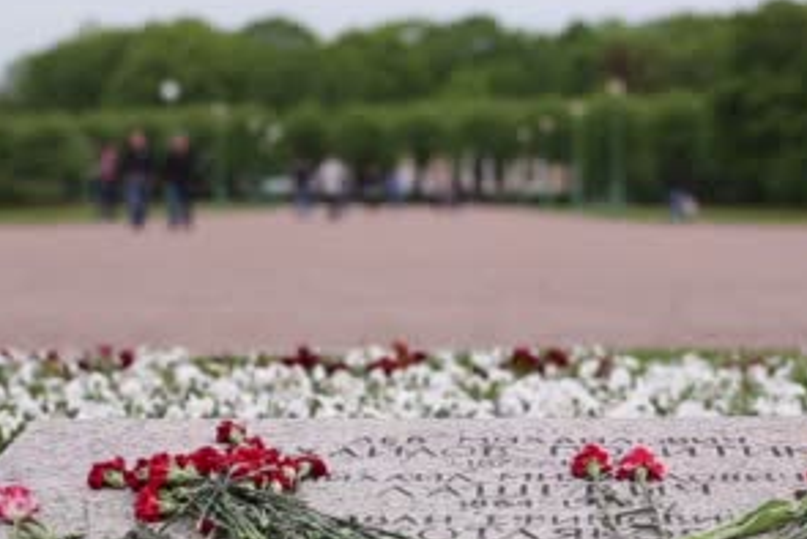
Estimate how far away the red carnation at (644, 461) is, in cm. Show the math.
Endpoints: (614, 468), (667, 468)
Physical size ≈ 14.9 cm
Size in pixels = 667 - 614 = 53 px
Focal length ≈ 1840 px
Distance from the camera = focal length * physical size / size in pixels = 1840 * 14.9 / 53 = 517.3 cm
